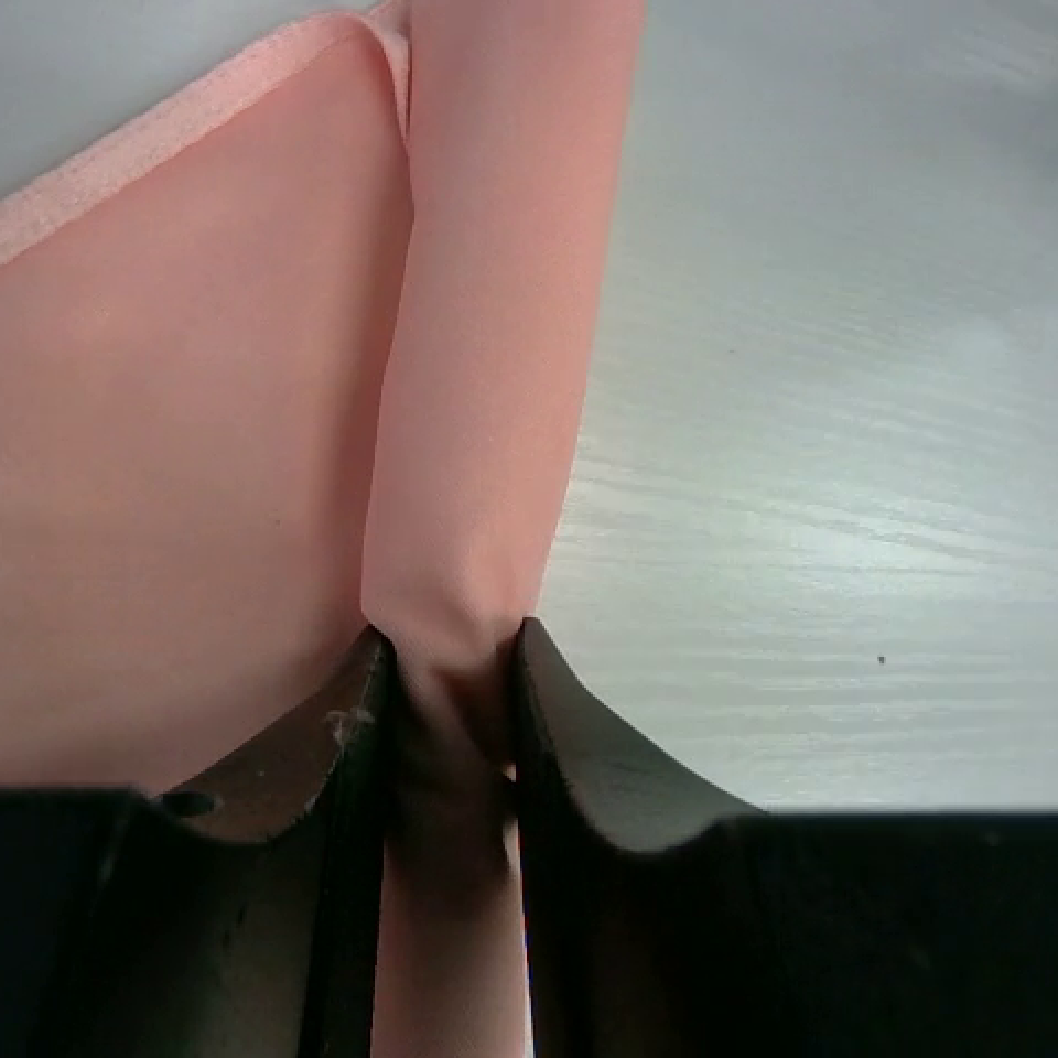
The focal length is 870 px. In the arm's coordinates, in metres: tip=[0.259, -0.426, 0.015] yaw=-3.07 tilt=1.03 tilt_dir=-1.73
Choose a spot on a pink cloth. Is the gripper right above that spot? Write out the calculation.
Pink cloth: pixel (228, 402)
Where the gripper would land: (447, 640)
Gap right in the image ≈ -0.037 m
Gap up in the image ≈ 0.040 m
Image right, in the arm's axes = (cos(yaw), sin(yaw)) = (cos(-3.07), sin(-3.07)) = (-0.997, -0.072)
Image up, in the arm's axes = (-sin(yaw), cos(yaw)) = (0.072, -0.997)
Move = gap right × image right + gap up × image up = -0.037 × (-0.997, -0.072) + 0.040 × (0.072, -0.997) = (0.040, -0.037) m
Goal = tip + move = (0.259, -0.426) + (0.040, -0.037) = (0.299, -0.463) m
Length of the move = √(0.040² + (-0.037)²) = 0.054 m
Lined up (within 0.02 m)? 0.054 ≥ 0.02, so no
